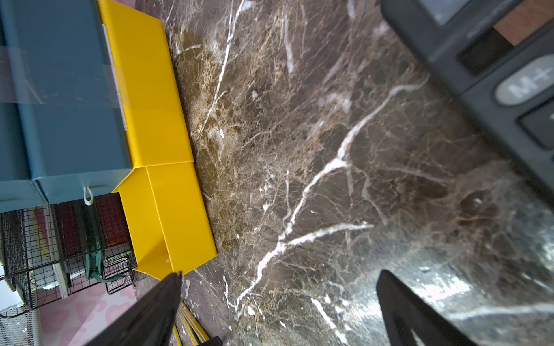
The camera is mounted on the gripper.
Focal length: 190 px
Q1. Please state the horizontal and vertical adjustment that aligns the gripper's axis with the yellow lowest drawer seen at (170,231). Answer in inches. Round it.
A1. left: 5, down: 3

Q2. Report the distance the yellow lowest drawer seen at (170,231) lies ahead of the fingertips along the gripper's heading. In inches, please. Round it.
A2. 5

